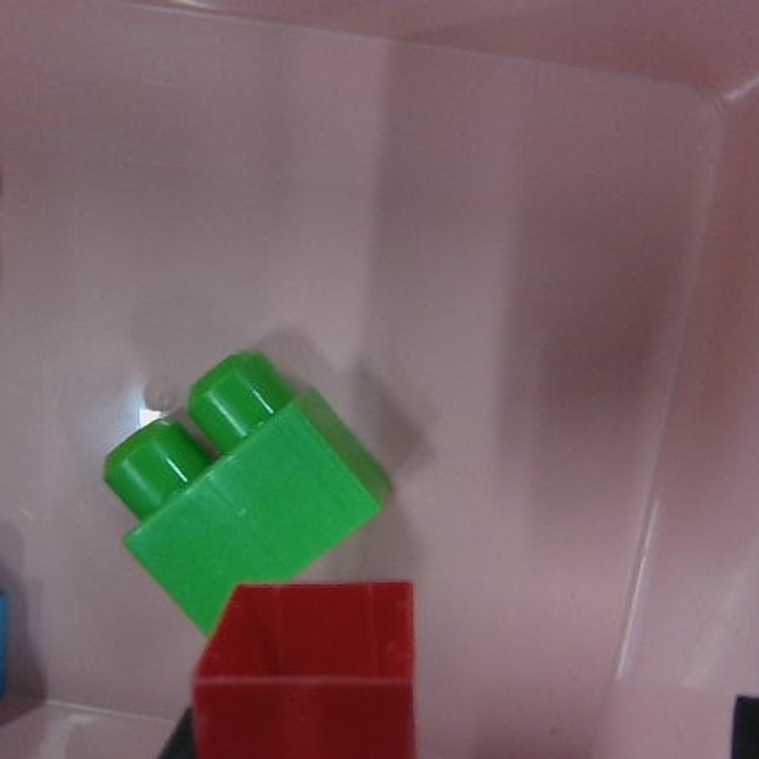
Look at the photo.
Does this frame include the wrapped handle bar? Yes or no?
No.

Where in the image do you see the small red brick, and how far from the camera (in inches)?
x=308, y=726, 5 inches

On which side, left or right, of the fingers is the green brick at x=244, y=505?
Left, that's it.

